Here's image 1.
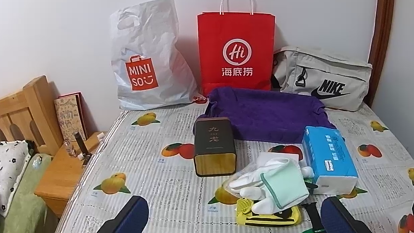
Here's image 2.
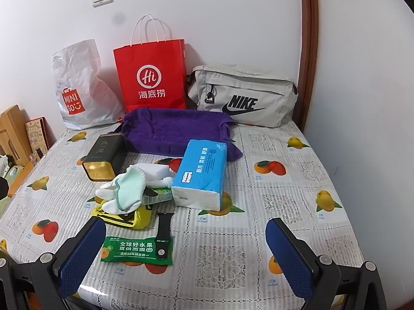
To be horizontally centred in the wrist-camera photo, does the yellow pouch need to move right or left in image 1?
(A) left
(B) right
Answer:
A
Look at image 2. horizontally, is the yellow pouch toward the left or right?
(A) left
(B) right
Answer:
A
